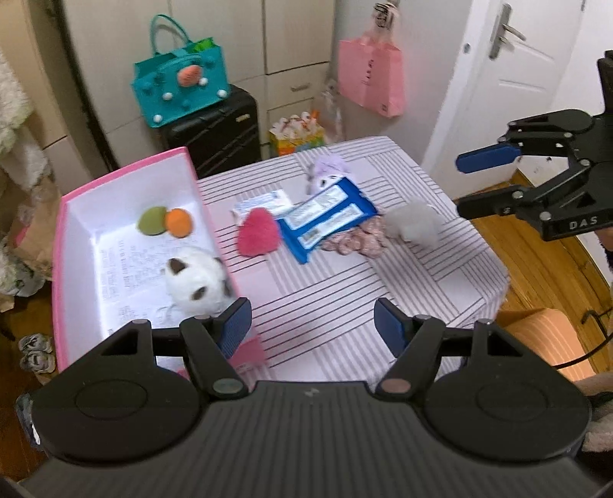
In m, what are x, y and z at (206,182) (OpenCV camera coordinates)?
(-0.173, -0.092, 0.456)

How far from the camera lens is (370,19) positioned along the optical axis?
2.705 feet

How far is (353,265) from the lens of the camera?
378 millimetres

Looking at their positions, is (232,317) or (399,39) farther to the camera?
(399,39)

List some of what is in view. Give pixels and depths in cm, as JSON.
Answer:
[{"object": "crimson fluffy heart", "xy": [257, 233], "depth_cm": 36.1}, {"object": "blue-and-white wipes packet", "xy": [326, 221], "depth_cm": 37.7}, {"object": "lilac plush", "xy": [328, 170], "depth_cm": 43.2}, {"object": "green sponge egg", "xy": [151, 221], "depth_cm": 36.4}, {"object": "orange sponge egg", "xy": [179, 223], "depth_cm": 36.7}, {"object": "pale grey furry ball", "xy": [414, 226], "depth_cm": 37.4}]

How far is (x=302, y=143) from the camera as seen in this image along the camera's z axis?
128.1 centimetres

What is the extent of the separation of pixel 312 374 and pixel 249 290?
130 millimetres

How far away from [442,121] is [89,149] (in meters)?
1.41

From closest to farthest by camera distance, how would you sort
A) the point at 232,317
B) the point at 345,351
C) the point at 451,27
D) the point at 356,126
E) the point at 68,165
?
1. the point at 232,317
2. the point at 345,351
3. the point at 451,27
4. the point at 68,165
5. the point at 356,126

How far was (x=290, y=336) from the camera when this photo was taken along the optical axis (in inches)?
12.47

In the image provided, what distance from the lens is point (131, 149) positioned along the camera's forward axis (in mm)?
908

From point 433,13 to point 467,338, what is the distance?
95.0 centimetres

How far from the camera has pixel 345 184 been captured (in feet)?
1.32

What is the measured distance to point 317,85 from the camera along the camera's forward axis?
123.1cm

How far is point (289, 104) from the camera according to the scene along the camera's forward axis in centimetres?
123.1

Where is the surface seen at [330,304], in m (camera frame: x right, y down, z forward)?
(0.026, 0.083, 0.343)

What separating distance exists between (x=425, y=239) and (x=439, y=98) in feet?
2.10

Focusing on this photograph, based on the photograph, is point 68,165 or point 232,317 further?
point 68,165
